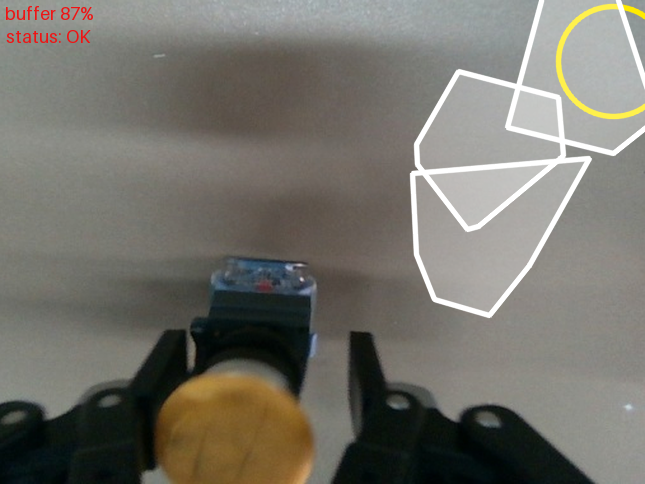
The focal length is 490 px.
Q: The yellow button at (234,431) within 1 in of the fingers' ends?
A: Nope.
